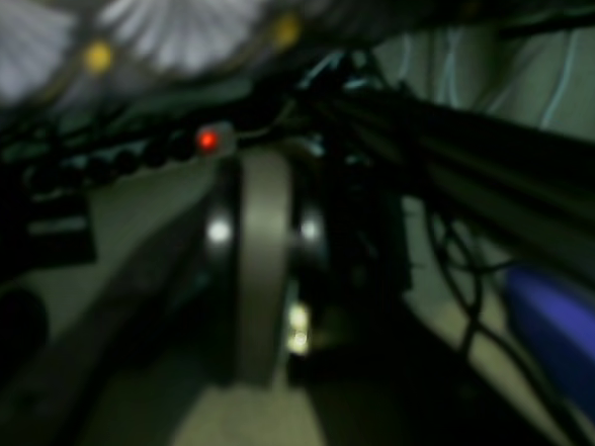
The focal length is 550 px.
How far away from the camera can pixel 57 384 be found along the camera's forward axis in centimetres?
6.3

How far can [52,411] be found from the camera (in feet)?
0.20

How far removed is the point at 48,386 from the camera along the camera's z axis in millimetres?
63

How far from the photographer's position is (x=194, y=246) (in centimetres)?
9.2
